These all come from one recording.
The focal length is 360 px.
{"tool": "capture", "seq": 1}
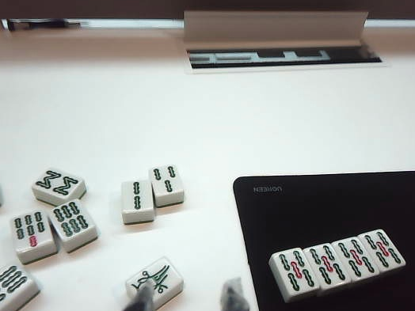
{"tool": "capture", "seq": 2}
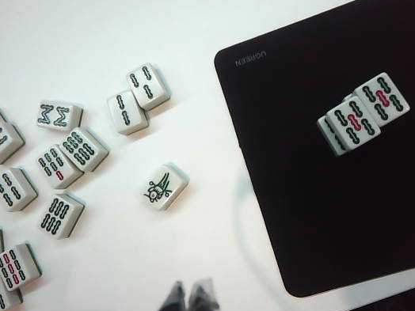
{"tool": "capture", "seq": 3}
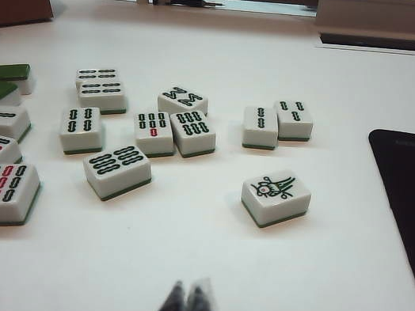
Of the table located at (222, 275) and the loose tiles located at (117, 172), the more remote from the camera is the loose tiles.
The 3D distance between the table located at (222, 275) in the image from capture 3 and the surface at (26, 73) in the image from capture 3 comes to 12.3 inches.
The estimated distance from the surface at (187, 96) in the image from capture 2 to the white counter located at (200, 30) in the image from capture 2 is 3.1 inches.
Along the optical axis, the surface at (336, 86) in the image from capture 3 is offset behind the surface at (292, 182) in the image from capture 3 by 7.3 inches.
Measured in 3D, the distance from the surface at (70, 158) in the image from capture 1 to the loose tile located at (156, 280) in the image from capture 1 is 8.1 inches.
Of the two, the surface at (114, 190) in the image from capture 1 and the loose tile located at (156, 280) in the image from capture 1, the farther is the surface at (114, 190) in the image from capture 1.
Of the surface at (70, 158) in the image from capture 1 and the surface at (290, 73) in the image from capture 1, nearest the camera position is the surface at (70, 158) in the image from capture 1.
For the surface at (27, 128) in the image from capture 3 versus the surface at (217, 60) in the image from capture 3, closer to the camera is the surface at (27, 128) in the image from capture 3.
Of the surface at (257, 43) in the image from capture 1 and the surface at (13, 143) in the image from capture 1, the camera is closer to the surface at (13, 143) in the image from capture 1.
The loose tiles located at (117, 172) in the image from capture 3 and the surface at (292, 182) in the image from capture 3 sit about 5.3 inches from each other.
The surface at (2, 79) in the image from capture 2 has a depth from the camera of 18.9 inches.
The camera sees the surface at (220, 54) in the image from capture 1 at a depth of 26.0 inches.
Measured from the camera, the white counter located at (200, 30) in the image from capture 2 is 16.9 inches away.
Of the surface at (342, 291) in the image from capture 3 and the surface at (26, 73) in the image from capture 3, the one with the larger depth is the surface at (26, 73) in the image from capture 3.
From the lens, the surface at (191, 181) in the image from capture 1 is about 17.4 inches away.
